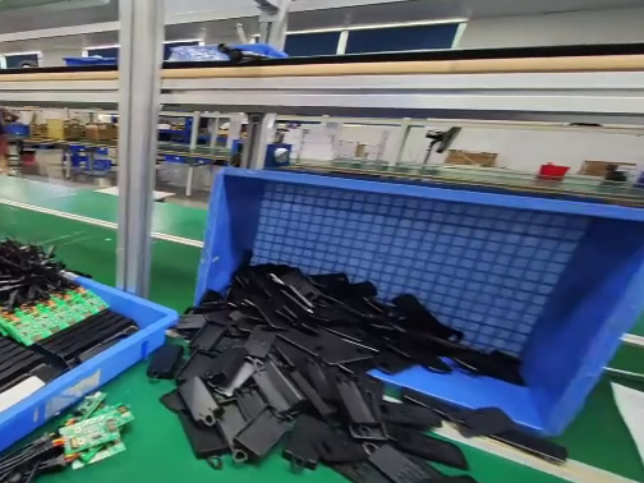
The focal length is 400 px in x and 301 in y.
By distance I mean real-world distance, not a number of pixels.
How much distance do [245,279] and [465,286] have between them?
0.333 meters

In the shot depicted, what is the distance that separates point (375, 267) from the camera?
0.760m

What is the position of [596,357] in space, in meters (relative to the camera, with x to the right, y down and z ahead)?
(0.270, 0.163, 0.574)

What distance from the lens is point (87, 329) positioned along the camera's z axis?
52.7 cm

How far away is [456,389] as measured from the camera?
0.642 meters

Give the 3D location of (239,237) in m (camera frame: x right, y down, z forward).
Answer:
(-0.141, -0.008, 0.708)

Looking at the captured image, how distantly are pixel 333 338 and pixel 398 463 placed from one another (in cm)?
20.0

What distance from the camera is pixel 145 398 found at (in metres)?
0.470

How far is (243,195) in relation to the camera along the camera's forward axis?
25.85 inches

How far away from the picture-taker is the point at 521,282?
0.727 meters

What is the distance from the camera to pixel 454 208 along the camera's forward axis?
69.8 centimetres

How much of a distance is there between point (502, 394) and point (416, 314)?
0.570 feet

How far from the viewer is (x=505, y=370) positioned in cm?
71.4

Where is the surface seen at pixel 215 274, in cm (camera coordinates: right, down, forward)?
(-16.9, 7.3, 65.1)

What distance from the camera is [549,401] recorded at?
2.031ft
